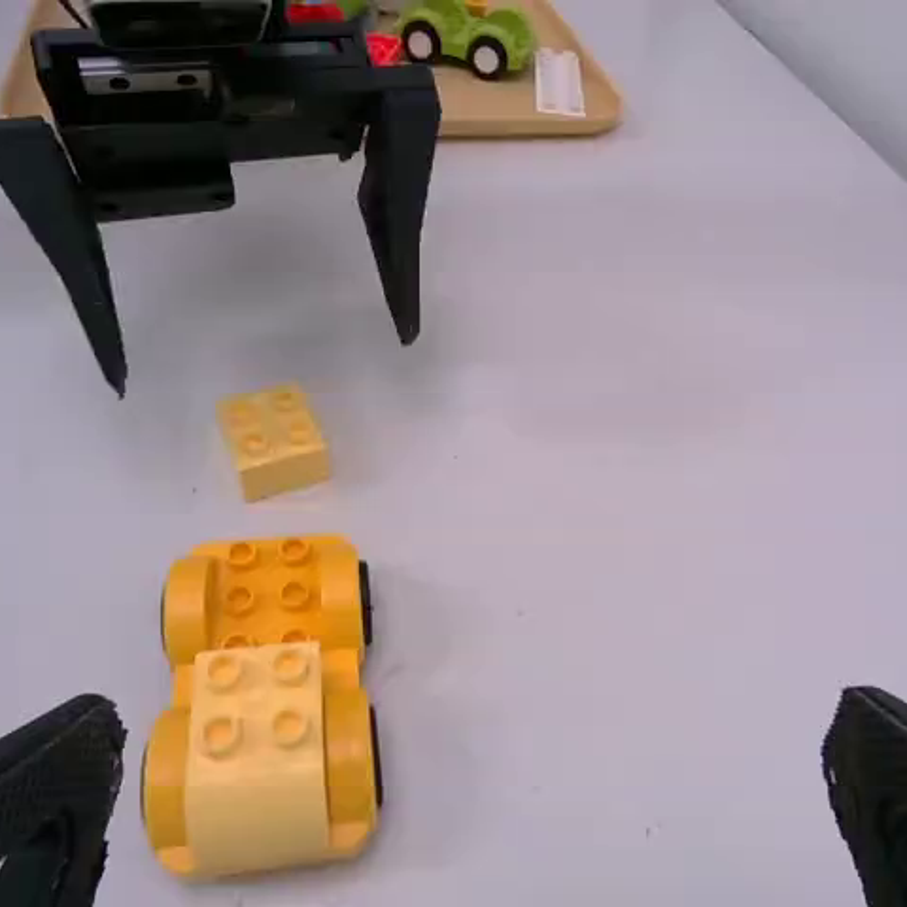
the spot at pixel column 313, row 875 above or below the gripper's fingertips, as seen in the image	below
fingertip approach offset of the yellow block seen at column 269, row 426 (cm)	17.8
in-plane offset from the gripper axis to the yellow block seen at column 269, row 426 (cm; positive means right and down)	-7.6, 3.3
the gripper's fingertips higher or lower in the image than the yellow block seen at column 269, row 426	lower
